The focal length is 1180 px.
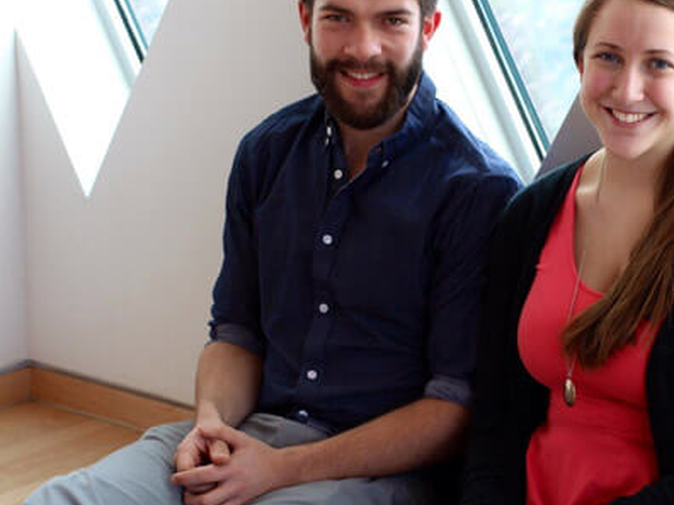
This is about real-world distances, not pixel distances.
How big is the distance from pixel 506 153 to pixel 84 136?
1.32 m

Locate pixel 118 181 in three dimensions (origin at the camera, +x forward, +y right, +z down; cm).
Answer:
(318, -60, -19)

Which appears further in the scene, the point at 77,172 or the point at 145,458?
the point at 77,172

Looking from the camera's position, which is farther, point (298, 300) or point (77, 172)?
point (77, 172)

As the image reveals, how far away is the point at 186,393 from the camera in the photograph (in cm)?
311

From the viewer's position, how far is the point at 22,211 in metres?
3.47

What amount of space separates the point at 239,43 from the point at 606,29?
127cm

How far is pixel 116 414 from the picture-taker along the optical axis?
3.31m

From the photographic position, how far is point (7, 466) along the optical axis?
305 centimetres

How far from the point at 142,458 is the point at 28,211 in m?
1.62

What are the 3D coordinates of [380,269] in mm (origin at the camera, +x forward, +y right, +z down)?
(2026, 75, 29)

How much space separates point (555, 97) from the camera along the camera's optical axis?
8.35ft

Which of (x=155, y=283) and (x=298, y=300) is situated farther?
(x=155, y=283)

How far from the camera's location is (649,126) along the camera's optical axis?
1.69 meters

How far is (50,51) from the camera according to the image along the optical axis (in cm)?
338

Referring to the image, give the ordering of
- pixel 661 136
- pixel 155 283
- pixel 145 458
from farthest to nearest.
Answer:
pixel 155 283 → pixel 145 458 → pixel 661 136

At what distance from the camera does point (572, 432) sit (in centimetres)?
179

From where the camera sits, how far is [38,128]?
3367 millimetres

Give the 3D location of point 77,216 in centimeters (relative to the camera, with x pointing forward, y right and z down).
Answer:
(332, -74, -10)

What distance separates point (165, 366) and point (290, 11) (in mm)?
1052

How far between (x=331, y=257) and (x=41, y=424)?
1.60 metres

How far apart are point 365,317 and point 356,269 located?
3.4 inches

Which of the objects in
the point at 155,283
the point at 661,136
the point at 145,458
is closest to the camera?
the point at 661,136
